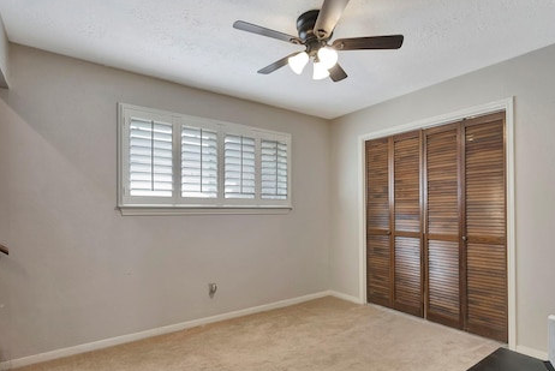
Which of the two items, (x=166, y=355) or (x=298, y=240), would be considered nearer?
(x=166, y=355)

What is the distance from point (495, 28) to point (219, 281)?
3.33 metres

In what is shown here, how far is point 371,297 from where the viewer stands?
4032 mm

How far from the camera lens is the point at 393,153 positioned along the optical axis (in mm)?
3844

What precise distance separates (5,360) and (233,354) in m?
1.74

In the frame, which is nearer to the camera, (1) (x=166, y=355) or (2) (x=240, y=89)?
(1) (x=166, y=355)

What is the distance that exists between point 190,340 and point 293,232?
1.82 meters

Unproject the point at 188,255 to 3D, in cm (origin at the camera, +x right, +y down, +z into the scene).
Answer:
(-93, 73, 338)

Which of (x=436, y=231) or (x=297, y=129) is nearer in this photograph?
(x=436, y=231)

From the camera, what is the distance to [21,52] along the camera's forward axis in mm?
2716

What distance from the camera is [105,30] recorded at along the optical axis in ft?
8.22

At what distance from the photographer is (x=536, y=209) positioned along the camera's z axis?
2.62m

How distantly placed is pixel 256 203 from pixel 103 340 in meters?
2.02

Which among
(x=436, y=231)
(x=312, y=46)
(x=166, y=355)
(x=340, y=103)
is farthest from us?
(x=340, y=103)

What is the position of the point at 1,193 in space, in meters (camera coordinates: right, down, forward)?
(-2.12, 0.08, 2.59)

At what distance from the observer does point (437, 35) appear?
251 cm

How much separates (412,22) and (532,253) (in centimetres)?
210

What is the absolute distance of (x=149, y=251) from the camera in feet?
10.4

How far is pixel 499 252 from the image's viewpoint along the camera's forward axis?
2.85 m

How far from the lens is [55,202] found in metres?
2.78

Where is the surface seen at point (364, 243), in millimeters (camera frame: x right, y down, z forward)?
(1132, 757, 4151)

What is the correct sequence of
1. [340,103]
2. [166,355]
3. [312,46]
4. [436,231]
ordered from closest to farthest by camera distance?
[312,46] < [166,355] < [436,231] < [340,103]

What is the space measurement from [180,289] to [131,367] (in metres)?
0.90
